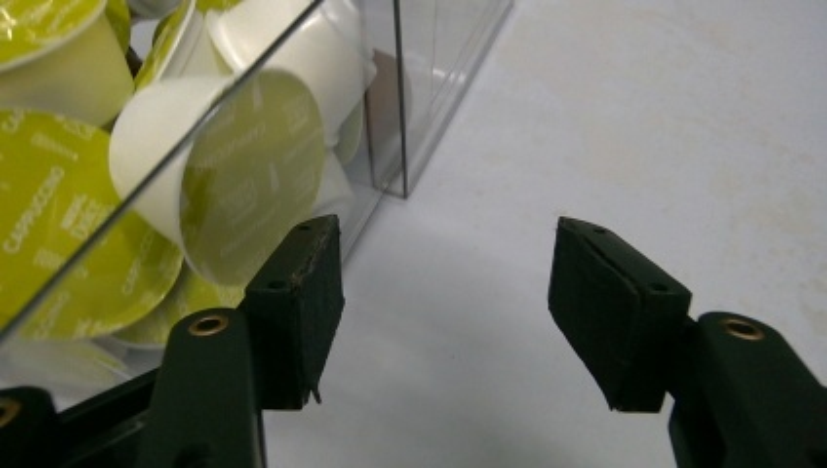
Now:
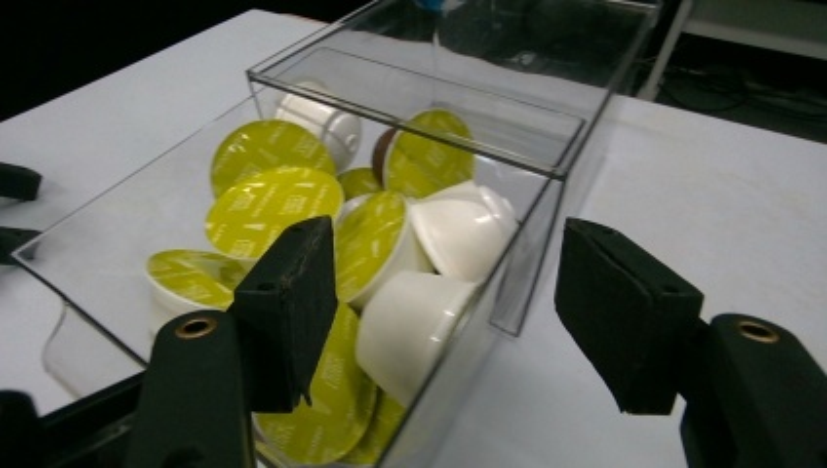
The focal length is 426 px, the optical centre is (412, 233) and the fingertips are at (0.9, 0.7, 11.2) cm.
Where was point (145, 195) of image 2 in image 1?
out of view
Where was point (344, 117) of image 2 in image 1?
out of view
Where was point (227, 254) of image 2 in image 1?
out of view
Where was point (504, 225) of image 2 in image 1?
[346, 35]
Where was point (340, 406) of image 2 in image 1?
[107, 267]
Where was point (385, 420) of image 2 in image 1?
[200, 289]
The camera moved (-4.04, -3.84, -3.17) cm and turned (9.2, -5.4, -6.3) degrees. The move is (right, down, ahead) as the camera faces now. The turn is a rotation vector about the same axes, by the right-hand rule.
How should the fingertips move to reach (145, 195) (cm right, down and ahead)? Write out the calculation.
Same point in image 1: out of view, so can't triangulate
Depth ≈ 16.9 cm
Right of the camera = (x − centre x) × depth / focal length = (145 − 412) × 16.9 / 426 = -10.6 cm
Down from the camera = (y − centre y) × depth / focal length = (195 − 233) × 16.9 / 426 = -1.5 cm
From the fingertips = (right, down, depth) − fingertips = (-10.6, -1.5, 16.9) − (0.9, 0.7, 11.2) = (-11.5, -2.2, 5.7) cm
Between the fingers? no
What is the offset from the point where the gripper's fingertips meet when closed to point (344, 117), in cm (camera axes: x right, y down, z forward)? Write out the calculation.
Same point in image 1: out of view, so can't triangulate
Depth ≈ 21.3 cm
Right of the camera = (x − centre x) × depth / focal length = (344 − 412) × 21.3 / 426 = -3.4 cm
Down from the camera = (y − centre y) × depth / focal length = (117 − 233) × 21.3 / 426 = -5.8 cm
From the fingertips = (right, down, depth) − fingertips = (-3.4, -5.8, 21.3) − (0.9, 0.7, 11.2) = (-4.3, -6.5, 10.1) cm
Between the fingers? no
